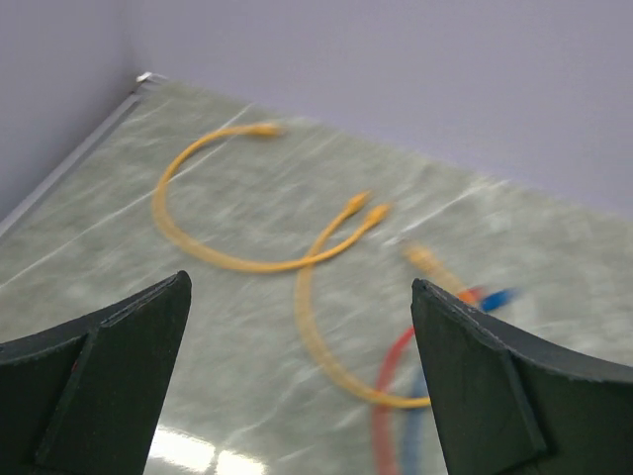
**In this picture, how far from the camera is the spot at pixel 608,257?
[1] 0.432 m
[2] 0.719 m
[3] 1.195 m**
[1]

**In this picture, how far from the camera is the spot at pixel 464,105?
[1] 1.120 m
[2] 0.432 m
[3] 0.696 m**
[2]

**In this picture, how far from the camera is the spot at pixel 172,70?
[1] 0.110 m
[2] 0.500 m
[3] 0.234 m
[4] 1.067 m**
[2]

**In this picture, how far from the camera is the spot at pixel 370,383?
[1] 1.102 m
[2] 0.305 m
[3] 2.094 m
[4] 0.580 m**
[2]

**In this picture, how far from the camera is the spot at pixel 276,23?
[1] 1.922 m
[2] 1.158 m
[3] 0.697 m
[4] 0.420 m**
[4]

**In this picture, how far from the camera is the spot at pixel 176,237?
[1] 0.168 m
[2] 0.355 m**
[2]

